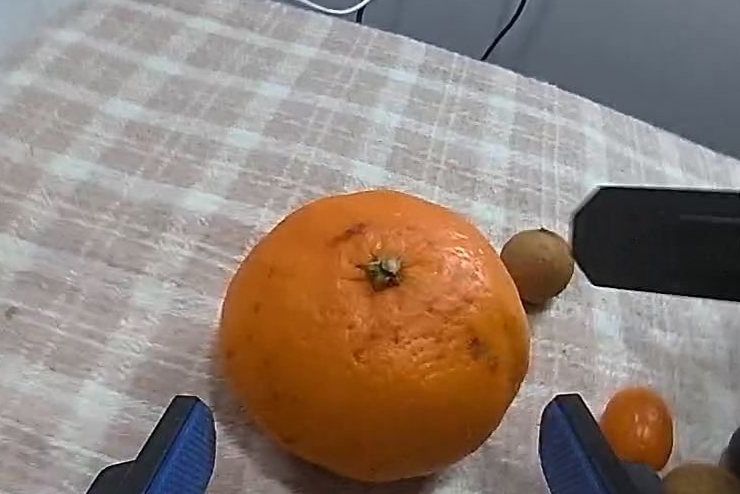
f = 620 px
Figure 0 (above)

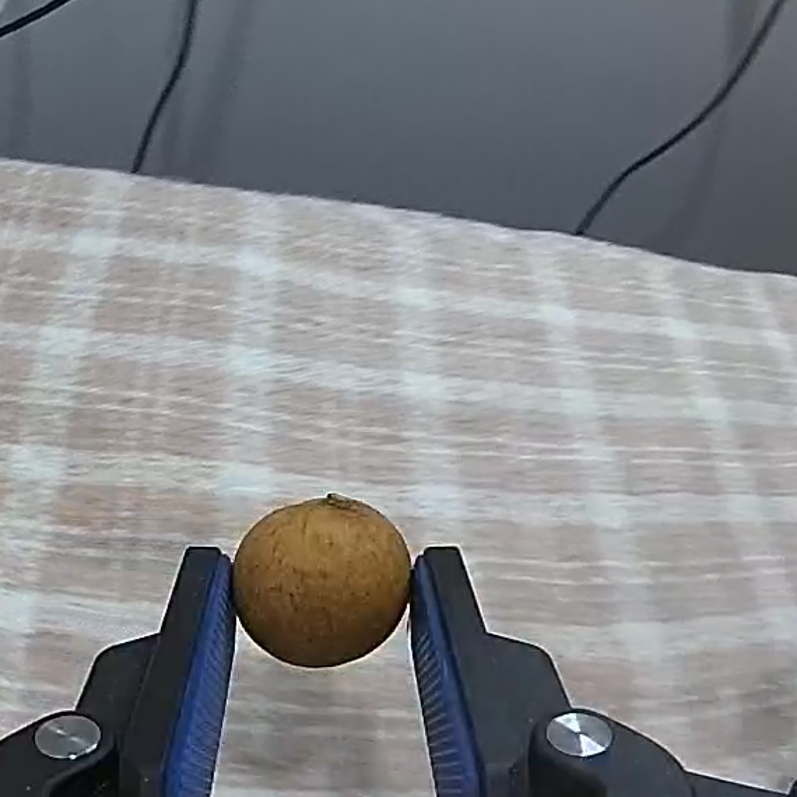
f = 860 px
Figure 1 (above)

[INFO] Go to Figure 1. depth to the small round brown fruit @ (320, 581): 11.1 centimeters
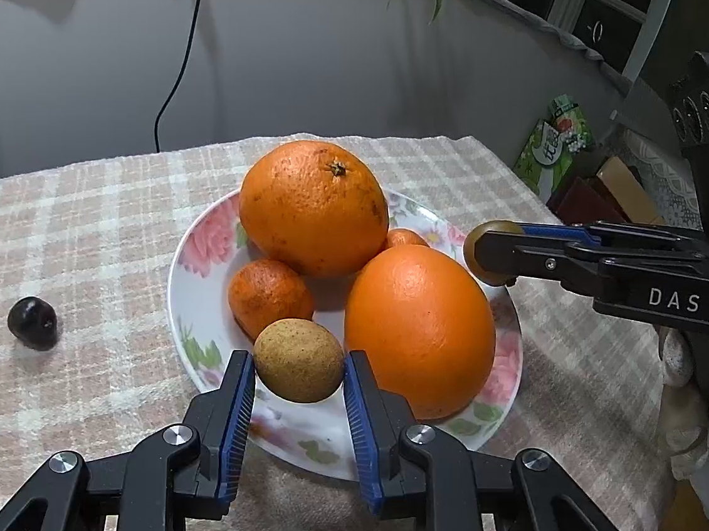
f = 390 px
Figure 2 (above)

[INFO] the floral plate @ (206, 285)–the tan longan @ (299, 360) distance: 7.9 centimeters
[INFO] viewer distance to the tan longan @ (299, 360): 10.9 centimeters
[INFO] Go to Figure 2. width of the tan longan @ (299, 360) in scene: 2.7 centimeters
